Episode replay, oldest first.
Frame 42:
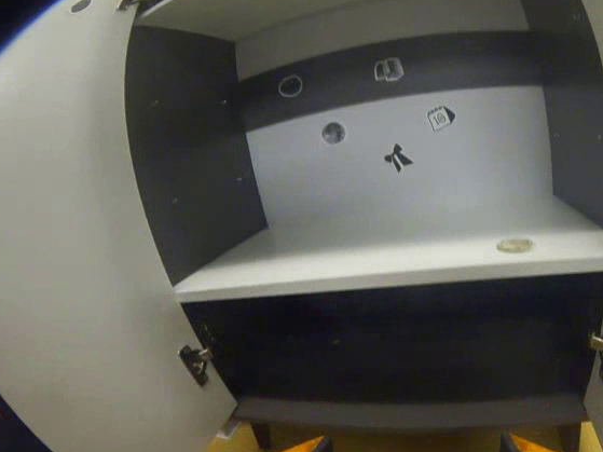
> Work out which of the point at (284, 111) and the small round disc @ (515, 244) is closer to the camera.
The small round disc @ (515, 244)
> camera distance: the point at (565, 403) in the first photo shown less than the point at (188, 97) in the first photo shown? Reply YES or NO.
YES
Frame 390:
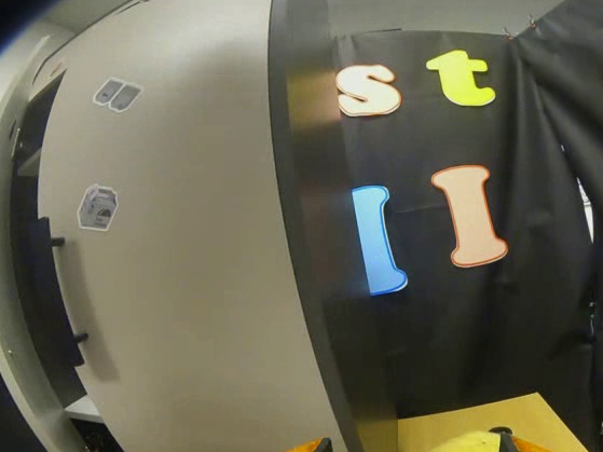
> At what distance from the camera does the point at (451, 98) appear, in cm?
90.4 cm
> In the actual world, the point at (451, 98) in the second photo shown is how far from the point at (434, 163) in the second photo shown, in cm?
26.8 cm
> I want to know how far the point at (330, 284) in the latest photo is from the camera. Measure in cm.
29.8 cm
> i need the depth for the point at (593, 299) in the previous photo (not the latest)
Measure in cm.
21.8 cm
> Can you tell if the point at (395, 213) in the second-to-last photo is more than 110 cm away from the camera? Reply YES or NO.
NO
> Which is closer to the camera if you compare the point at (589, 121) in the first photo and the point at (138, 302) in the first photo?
The point at (589, 121) in the first photo
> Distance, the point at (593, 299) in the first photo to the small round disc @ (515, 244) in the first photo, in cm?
9.9 cm
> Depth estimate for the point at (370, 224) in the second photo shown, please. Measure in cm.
78.4 cm
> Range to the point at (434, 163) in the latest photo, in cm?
85.5 cm
